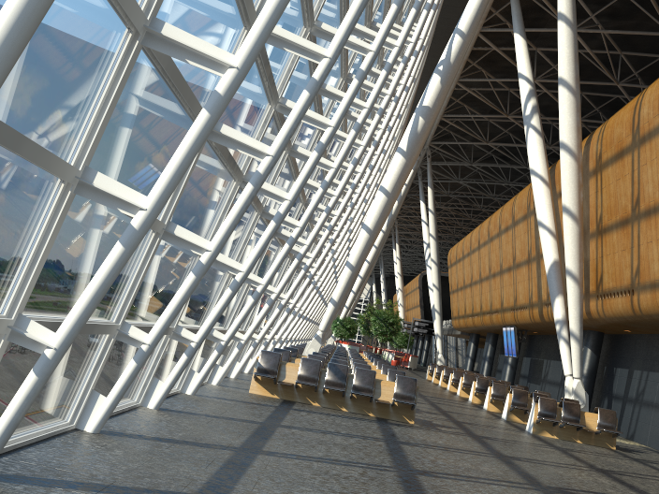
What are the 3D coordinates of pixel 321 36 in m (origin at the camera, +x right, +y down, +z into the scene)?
(-0.12, -2.77, 11.31)

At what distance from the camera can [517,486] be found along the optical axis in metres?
10.0

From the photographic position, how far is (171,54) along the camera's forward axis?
573cm

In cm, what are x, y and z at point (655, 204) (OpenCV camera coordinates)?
(698, -88, 1834)

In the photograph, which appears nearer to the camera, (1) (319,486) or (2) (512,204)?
(1) (319,486)

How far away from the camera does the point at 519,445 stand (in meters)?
15.3

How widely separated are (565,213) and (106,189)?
19.1 meters

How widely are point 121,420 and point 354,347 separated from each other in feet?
152

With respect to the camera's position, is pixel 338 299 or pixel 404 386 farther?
pixel 338 299

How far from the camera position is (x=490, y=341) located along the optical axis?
44.7 meters

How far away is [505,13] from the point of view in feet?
127

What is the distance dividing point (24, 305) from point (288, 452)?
14.6ft

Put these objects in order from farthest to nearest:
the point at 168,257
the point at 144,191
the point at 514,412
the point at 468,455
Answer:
the point at 514,412
the point at 468,455
the point at 168,257
the point at 144,191

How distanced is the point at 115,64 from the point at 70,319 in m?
1.76

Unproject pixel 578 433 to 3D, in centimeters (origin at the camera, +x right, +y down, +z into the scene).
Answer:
(568, 428, 1891)

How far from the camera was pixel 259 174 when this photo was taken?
8.31 metres

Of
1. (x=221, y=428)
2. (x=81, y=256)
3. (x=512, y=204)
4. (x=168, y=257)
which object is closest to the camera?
(x=81, y=256)

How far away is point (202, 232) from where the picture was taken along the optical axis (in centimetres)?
1046

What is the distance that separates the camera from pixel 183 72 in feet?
23.4

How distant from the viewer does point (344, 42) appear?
8481 mm

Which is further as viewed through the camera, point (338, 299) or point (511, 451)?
point (338, 299)

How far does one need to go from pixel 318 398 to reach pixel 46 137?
11.5 metres

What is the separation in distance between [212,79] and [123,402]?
4364 millimetres
